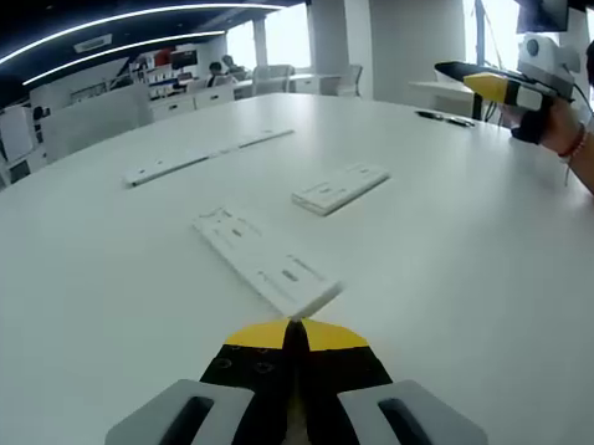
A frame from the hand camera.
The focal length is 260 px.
Is the surface at (440,122) less than 100 cm away from where the picture was taken?

Yes

Which is nearer to us in this shot, the surface at (133,318) or the surface at (326,3)?

surface at (133,318)

I'm wondering how far the surface at (267,39) is from the surface at (123,163). [cm] Digits only.

629.4

how far away is the surface at (272,81) from the camera in this shot
[cm] Digits only.

256.2

The surface at (272,81) from the surface at (133,318), distance? [cm] Digits only.

290.8

So how far is the surface at (440,122) from the surface at (326,3)? [cm] Digits only.

450.6

what depth is the surface at (267,39) at
[cm] Digits only.

508.7

Tell me the distance from the viewpoint to the surface at (123,163). [cm] Digits only.

40.4

